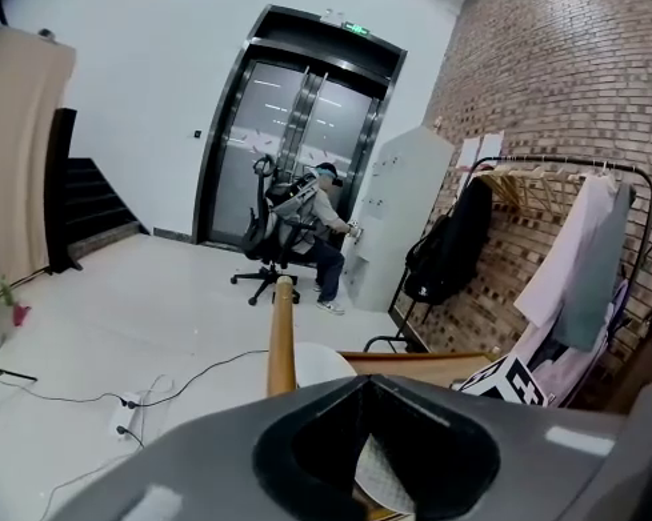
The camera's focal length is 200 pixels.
depth from camera for the surface at <304, 288>

I'd say 217 centimetres.

how far away is the surface at <368, 267> from the surface at <516, 319>

My estimate is 131 centimetres.

Work out how far the surface at <243, 383> is from the camera's viewpoint.

Approximately 93 centimetres.

Judging from the image, how far is the surface at <402, 103> from the surface at <304, 288>?

I'd say 270 centimetres.

Could you tell me how far apart the surface at <243, 383> and the surface at <300, 227> really are?

111 centimetres or so.

Identify whichever of the surface at <300, 227> and the surface at <208, 272> lies farther from the camera.

It would be the surface at <208, 272>.

Looking at this photo, would you say the surface at <368, 267> is nearer to the camera than the surface at <402, 103>? Return a boolean.

True

